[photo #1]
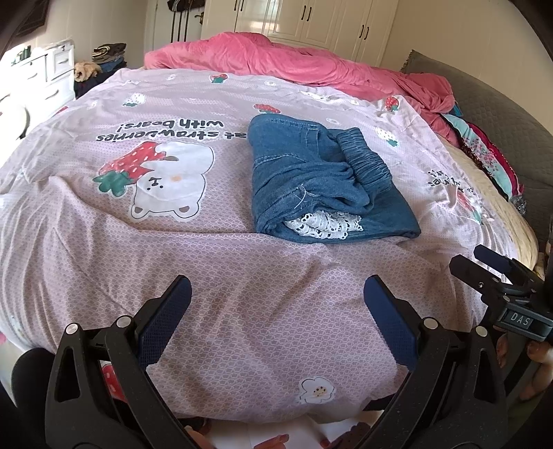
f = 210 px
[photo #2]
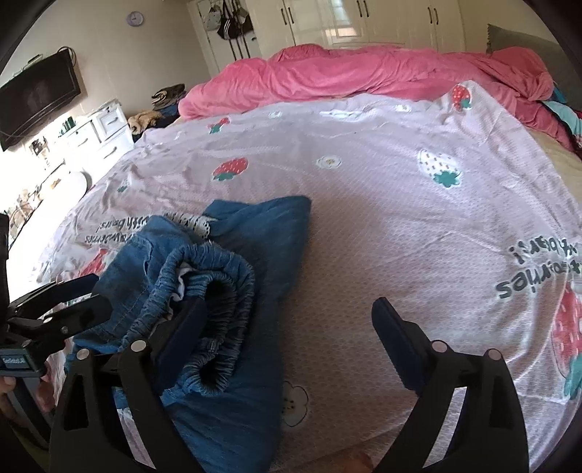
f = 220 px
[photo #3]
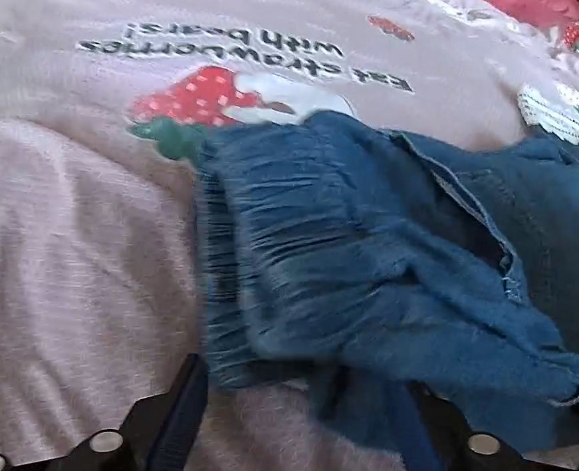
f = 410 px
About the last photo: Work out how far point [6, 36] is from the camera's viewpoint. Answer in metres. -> 0.256
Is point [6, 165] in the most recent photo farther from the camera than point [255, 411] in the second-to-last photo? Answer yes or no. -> Yes.
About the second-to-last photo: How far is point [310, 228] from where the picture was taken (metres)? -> 0.210
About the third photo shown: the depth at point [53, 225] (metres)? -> 0.159
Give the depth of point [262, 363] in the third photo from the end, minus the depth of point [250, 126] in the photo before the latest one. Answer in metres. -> -0.324
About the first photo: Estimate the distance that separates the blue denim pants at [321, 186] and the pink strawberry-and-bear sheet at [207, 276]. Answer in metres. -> 0.105
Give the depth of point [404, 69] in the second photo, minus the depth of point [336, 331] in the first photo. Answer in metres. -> 0.321
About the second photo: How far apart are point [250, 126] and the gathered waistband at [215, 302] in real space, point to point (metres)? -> 0.426
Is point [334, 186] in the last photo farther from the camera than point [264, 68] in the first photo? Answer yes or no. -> No.
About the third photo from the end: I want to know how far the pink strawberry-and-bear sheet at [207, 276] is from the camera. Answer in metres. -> 0.145
